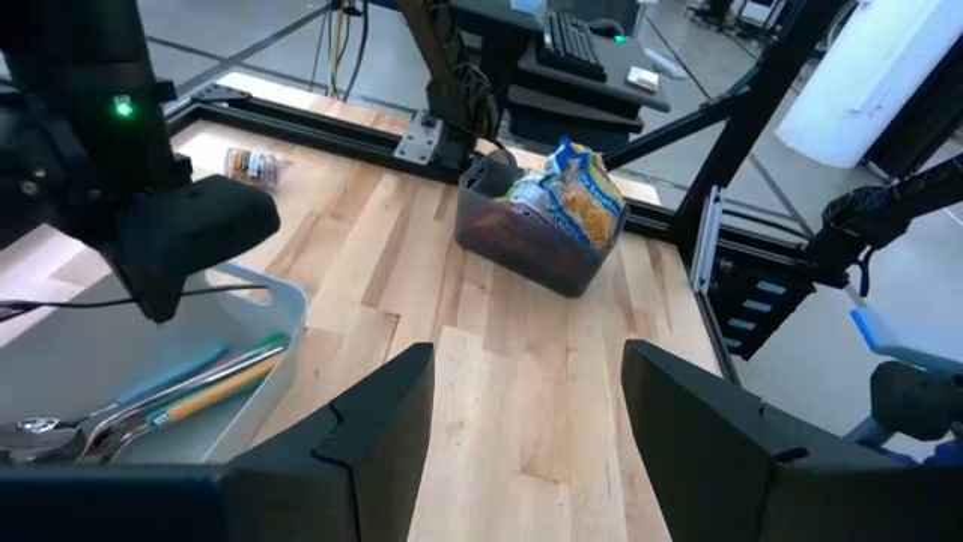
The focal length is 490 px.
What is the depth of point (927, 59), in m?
3.284
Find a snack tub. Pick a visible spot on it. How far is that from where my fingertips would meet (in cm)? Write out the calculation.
Where the fingertips would meet: at (531, 360), depth ≈ 11.0 cm
Snack tub: at (503, 235), depth ≈ 58.0 cm
Forward = object depth - fingertip depth = 58.0 - 11.0 = 47.0 cm
Right of the fingertips ≈ 1.1 cm
Down from the fingertips ≈ -6.6 cm
Total distance = sqrt(forward^2 + right^2 + down^2) = sqrt(47.0^2 + 1.1^2 + (-6.6)^2) = 47.5 cm
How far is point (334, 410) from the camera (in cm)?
7.3
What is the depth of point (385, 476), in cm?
7.1
